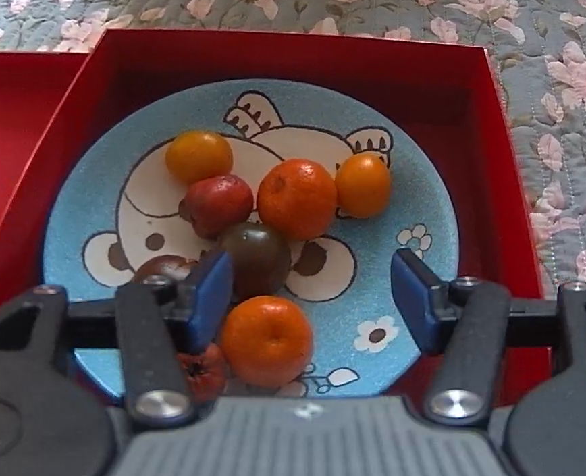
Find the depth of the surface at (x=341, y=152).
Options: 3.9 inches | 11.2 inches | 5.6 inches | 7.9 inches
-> 11.2 inches
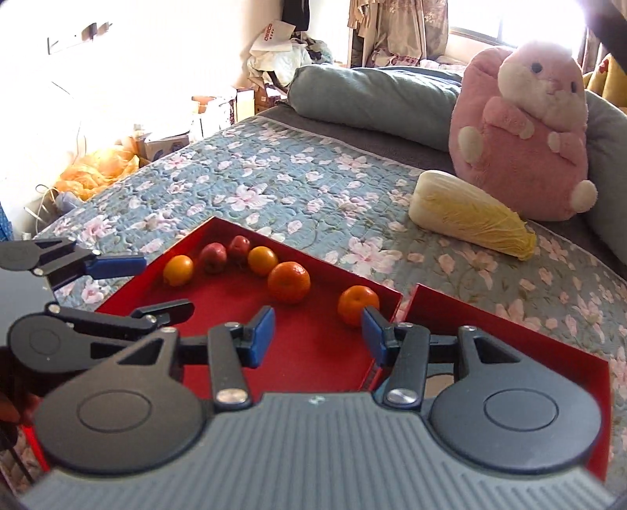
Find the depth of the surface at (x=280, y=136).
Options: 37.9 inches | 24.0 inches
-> 24.0 inches
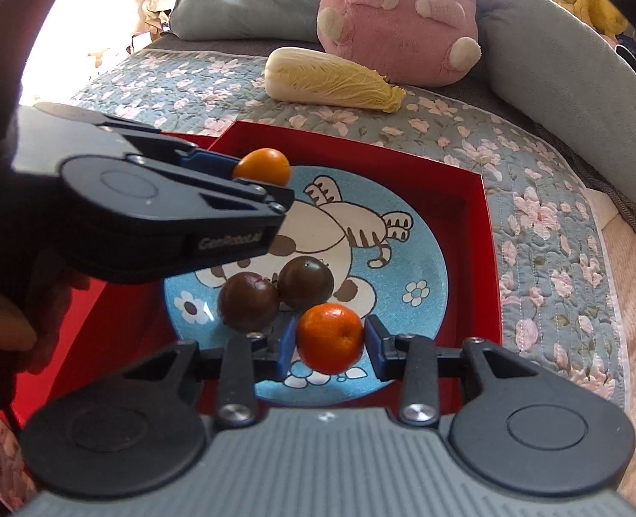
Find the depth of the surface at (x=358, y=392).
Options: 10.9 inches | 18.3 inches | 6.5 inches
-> 6.5 inches
